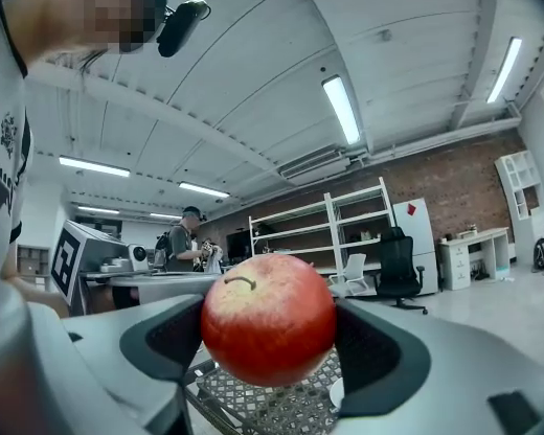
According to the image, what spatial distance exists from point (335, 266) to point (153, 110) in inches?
139.79

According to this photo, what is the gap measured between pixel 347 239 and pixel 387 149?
1.904 metres

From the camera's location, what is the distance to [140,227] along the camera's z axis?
427.9cm

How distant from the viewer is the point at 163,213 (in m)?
4.017

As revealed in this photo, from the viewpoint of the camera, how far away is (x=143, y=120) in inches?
55.85

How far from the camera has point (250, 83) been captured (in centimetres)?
132.0

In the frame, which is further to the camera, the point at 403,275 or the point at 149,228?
the point at 149,228

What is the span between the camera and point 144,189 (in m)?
2.934

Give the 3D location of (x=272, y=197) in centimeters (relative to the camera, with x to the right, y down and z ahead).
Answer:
(1.3, -51.1, 389.7)

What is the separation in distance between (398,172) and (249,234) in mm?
3403

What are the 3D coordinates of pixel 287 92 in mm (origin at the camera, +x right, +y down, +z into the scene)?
(173, -1405, 1483)

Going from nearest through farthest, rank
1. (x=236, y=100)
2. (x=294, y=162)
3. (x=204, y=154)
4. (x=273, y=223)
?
(x=236, y=100), (x=204, y=154), (x=294, y=162), (x=273, y=223)

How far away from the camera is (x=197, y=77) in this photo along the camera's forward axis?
1.137m

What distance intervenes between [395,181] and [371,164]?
54.0cm

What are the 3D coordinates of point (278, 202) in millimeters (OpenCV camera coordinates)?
(165, -369, 3786)

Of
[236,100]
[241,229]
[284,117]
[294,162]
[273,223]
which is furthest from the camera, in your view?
[241,229]

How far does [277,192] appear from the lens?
3.758 metres

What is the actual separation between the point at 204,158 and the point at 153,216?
3.392 m

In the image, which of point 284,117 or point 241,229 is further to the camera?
point 241,229

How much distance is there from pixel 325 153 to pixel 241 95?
1.631 metres

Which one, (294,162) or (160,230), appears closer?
(294,162)

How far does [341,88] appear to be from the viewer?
3.788 ft

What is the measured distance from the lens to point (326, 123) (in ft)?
6.589
